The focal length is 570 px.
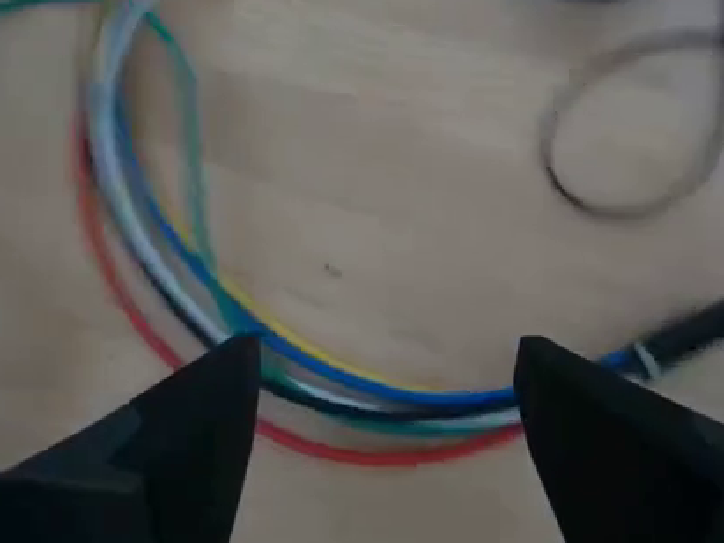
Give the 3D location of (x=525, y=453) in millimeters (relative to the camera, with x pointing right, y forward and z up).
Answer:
(60, 215, -67)

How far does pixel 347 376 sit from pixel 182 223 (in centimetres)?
10.6

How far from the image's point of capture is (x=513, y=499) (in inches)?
8.34

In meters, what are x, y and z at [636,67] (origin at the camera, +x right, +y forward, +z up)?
(0.113, 0.240, 0.084)

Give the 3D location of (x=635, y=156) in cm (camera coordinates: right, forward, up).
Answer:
(10.8, 23.2, 4.6)

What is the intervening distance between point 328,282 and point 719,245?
0.493ft

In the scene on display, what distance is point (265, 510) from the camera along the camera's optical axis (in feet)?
0.744

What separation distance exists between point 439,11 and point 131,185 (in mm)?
168

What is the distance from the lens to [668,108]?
0.767ft

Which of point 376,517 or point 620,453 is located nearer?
point 620,453

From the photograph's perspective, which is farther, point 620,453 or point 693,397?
point 693,397

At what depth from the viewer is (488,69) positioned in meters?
0.252

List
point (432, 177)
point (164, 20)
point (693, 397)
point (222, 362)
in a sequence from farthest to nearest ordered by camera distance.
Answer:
1. point (164, 20)
2. point (432, 177)
3. point (693, 397)
4. point (222, 362)

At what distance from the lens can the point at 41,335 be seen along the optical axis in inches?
10.27

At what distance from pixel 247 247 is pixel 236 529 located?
0.117 m

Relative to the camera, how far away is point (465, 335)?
22.8 centimetres

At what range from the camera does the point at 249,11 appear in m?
0.284

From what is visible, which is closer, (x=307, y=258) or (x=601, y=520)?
(x=601, y=520)

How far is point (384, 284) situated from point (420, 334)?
25 mm

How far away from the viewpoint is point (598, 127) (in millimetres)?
237

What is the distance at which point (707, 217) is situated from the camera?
0.222 meters

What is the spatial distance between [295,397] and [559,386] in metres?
0.159

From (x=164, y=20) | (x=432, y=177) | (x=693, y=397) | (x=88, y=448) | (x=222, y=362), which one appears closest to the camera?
(x=88, y=448)
